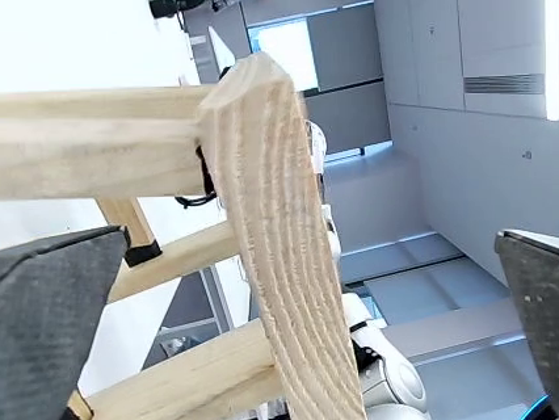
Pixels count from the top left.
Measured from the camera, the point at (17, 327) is 8.7 centimetres away.
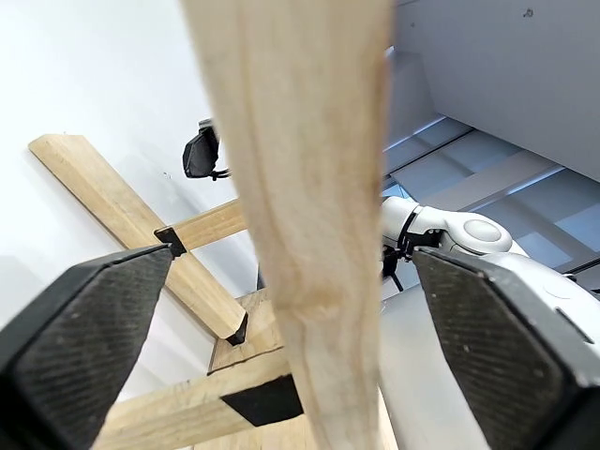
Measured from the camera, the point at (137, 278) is 8.4 centimetres away.
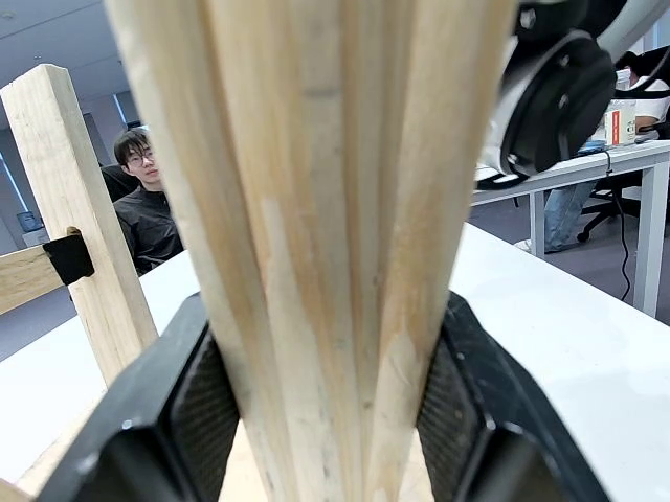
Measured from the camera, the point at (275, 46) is 7.6 centimetres away.
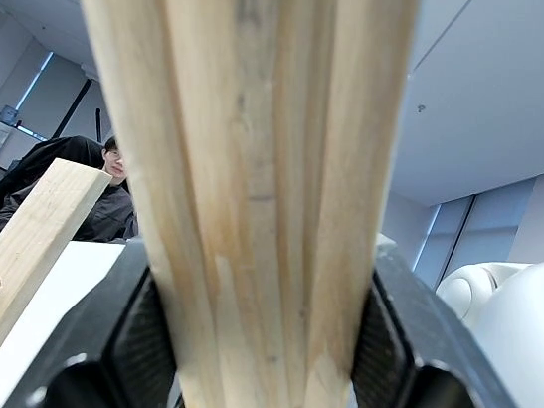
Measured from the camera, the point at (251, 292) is 6.8 centimetres away.
